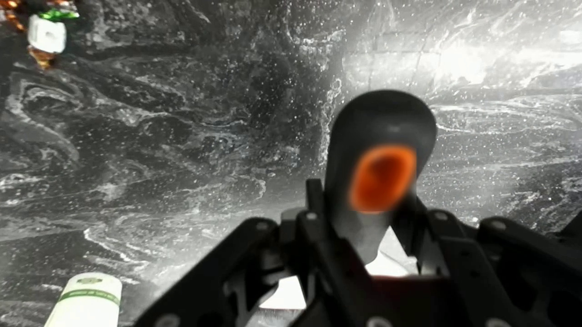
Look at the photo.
As seen in the photo, which lies farther from the camera: point (118, 242) or the handle at (384, 117)?
point (118, 242)
As seen in the photo, which lies farther from the camera: point (344, 173) or point (258, 13)?
point (258, 13)
As seen in the photo, which lies farther from the camera: point (555, 280) or point (95, 286)?
point (95, 286)
As seen in the photo, which lies farther from the camera: point (220, 86) or point (348, 116)?
point (220, 86)
I'd like to know the distance between the handle at (384, 117) and point (95, 286). (Unit: cm) Digits only.
43.5
Now find how far point (348, 116) is from point (258, 13). (Unit: cm) Digits only.
16.4
Please estimate how far point (118, 242) lies from point (220, 86). (Unit: cm) Digits only.
23.1
